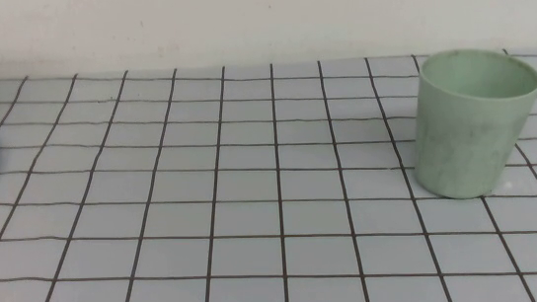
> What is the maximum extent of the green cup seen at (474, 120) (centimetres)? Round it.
10 cm.
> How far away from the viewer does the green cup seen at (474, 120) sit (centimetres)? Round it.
36 cm.
